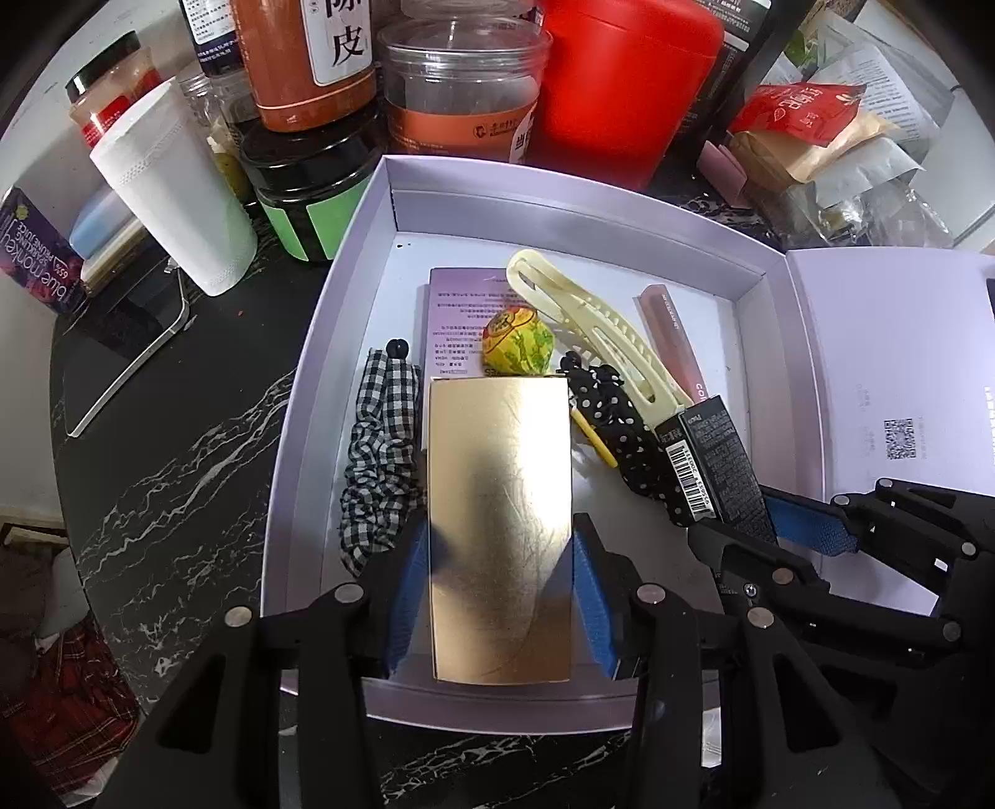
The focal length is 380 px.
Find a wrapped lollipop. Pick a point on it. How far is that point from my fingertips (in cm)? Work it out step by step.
Where the fingertips would meet: pixel (495, 520), depth ≈ 13.1 cm
Wrapped lollipop: pixel (518, 343), depth ≈ 14.0 cm
Ahead = object depth − fingertip depth = 14.0 − 13.1 = 0.9 cm
Right of the fingertips ≈ 0.8 cm
Down from the fingertips ≈ -6.4 cm
Total distance = √(ahead² + right² + down²) = √(0.9² + 0.8² + (-6.4)²) = 6.5 cm
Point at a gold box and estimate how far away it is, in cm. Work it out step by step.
Position in the image: (500, 529)
Edges: (431, 532), (571, 531)
Size in the image = √((571 − 431)² + (532 − 531)²) = 140 px
Physical size ≈ 4.1 cm
Distance from the camera = focal length × physical size ÷ size in the image = 380 × 4.1 ÷ 140 = 11.1 cm
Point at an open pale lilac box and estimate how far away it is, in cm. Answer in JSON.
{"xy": [298, 436], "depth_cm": 11.8}
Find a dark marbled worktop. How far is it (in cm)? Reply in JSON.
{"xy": [168, 448], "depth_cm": 15.3}
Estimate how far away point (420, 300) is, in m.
0.181
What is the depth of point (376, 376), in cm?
14.6
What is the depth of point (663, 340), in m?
0.183
